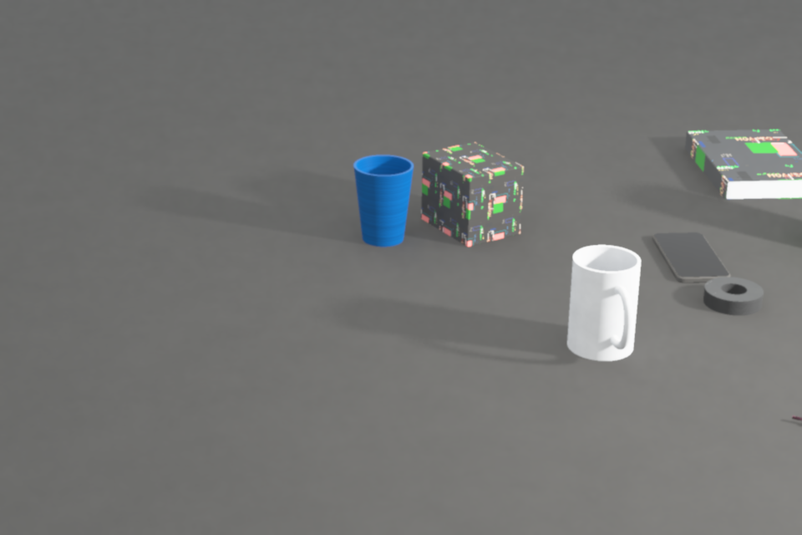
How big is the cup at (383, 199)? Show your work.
Actual span ≈ 12.5 cm
Opposite edges: (383, 155), (383, 246)
Span in pixels = 246 − 155 = 91 px
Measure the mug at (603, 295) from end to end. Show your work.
Actual span ≈ 13.3 cm
Opposite edges: (598, 359), (607, 246)
Span in pixels = √((607 − 598)² + (359 − 246)²) = 113 px
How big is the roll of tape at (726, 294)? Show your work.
Actual span ≈ 6.9 cm
Opposite edges: (704, 292), (762, 299)
Span in pixels = √((762 − 704)² + (299 − 292)²) = 58 px
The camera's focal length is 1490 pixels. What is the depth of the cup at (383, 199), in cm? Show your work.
Distance = focal length × actual span ÷ span in pixels = 1490 × 12.5 ÷ 91 = 204.7 cm
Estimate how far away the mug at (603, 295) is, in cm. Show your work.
Distance = focal length × actual span ÷ span in pixels = 1490 × 13.3 ÷ 113 = 175.4 cm
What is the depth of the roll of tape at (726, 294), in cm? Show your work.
Distance = focal length × actual span ÷ span in pixels = 1490 × 6.9 ÷ 58 = 177.3 cm
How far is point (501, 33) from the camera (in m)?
2.963
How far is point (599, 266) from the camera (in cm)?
173.6
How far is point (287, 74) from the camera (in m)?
2.689
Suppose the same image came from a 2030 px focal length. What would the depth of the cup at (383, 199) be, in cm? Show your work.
Distance = focal length × actual span ÷ span in pixels = 2030 × 12.5 ÷ 91 = 278.8 cm
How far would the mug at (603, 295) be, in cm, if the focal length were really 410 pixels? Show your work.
Distance = focal length × actual span ÷ span in pixels = 410 × 13.3 ÷ 113 = 48.3 cm
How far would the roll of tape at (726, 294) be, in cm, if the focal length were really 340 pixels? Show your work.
Distance = focal length × actual span ÷ span in pixels = 340 × 6.9 ÷ 58 = 40.4 cm
